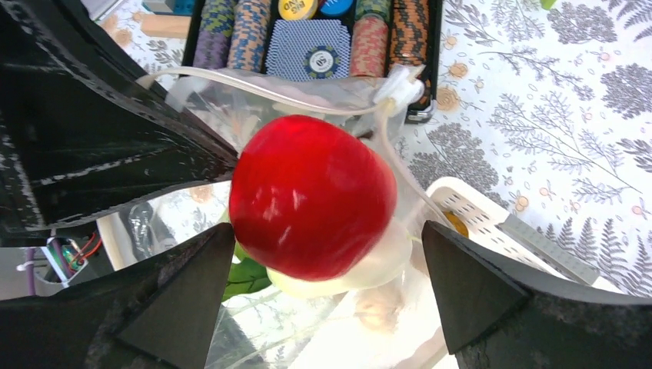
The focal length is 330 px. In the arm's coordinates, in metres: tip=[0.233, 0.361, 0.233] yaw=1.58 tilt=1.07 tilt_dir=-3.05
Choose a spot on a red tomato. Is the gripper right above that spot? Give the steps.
Red tomato: pixel (313, 197)
Spot straight below the gripper: (327, 229)
Offset right in the picture ~ -0.001 m
Offset up in the picture ~ 0.010 m
Picture right, in the arm's axes = (cos(yaw), sin(yaw)) = (cos(1.58), sin(1.58)) = (-0.009, 1.000)
Picture up, in the arm's axes = (-sin(yaw), cos(yaw)) = (-1.000, -0.009)
Move = offset right * picture right + offset up * picture up = -0.001 * (-0.009, 1.000) + 0.010 * (-1.000, -0.009) = (-0.010, -0.001) m
New position = tip + move = (0.233, 0.361) + (-0.010, -0.001) = (0.223, 0.360) m
Length of the move = sqrt((-0.010)**2 + (-0.001)**2) = 0.010 m
Lined up (within 0.02 m)? 0.010 < 0.02, so yes
